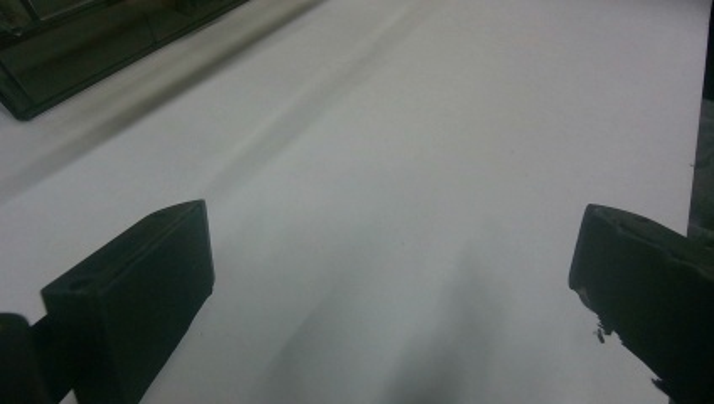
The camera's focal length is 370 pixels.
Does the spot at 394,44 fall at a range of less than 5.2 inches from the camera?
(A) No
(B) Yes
(A) No
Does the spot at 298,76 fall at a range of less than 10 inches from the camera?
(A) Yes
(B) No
(A) Yes
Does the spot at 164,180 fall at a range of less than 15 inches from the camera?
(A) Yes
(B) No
(A) Yes
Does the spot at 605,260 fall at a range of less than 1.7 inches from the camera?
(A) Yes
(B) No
(B) No
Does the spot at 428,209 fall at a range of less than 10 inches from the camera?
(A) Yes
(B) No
(A) Yes
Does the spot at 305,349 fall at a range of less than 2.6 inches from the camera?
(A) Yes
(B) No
(B) No
